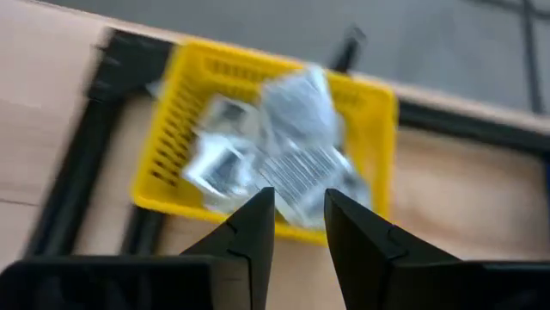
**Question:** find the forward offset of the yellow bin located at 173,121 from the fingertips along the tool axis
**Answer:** 8.6 cm.

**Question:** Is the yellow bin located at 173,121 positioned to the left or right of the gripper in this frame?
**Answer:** Left.

